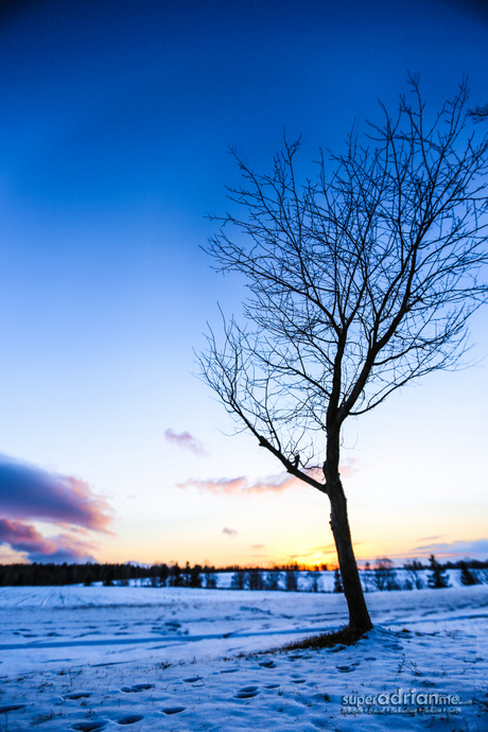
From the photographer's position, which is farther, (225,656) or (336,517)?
(225,656)

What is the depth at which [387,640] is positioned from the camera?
5902 millimetres

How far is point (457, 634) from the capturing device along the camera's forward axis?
7492 millimetres

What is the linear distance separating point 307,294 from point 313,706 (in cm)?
597

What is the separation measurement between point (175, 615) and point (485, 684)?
82.5 feet

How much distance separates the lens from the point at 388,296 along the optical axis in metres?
6.47

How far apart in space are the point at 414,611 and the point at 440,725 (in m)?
23.3

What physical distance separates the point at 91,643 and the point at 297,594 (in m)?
42.9

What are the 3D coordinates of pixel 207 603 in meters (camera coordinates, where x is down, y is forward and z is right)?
(23.18, 32.50, -3.58)

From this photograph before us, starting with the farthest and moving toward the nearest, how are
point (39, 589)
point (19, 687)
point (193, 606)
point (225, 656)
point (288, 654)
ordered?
point (39, 589)
point (193, 606)
point (225, 656)
point (288, 654)
point (19, 687)

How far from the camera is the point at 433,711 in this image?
2818 mm

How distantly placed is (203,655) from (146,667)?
3329 millimetres

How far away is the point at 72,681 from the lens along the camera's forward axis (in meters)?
5.27

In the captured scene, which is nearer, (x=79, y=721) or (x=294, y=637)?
(x=79, y=721)

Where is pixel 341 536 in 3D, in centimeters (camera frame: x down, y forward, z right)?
(346, 675, 197)

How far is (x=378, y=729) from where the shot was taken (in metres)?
2.59

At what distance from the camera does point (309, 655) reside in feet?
18.3

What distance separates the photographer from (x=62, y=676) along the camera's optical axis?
599cm

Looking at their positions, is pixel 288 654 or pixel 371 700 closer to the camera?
pixel 371 700

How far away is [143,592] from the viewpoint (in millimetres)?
43719

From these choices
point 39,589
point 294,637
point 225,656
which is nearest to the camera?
point 225,656

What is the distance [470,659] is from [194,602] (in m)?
36.1

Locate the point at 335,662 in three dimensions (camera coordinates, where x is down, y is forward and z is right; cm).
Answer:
(431, 483, 133)
